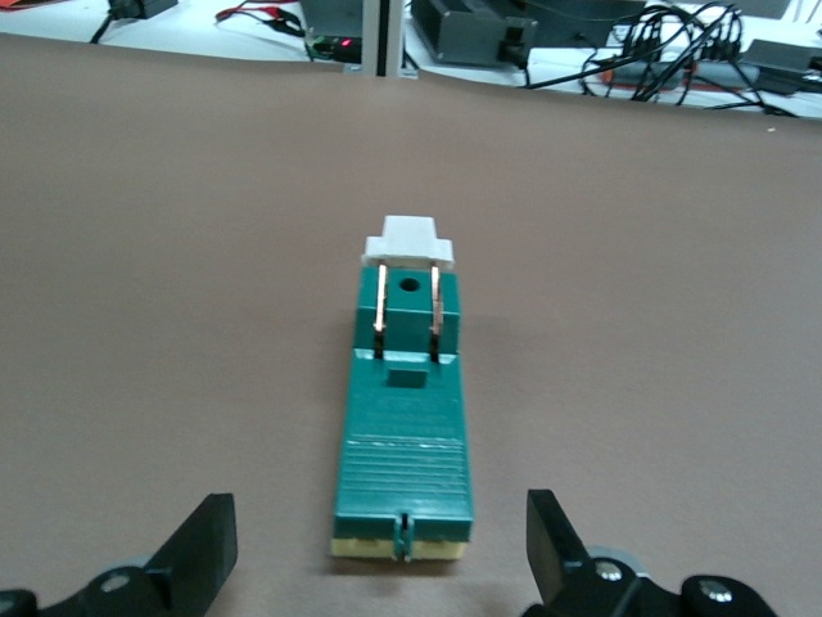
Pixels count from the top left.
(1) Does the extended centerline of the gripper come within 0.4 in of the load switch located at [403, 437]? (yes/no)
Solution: No.
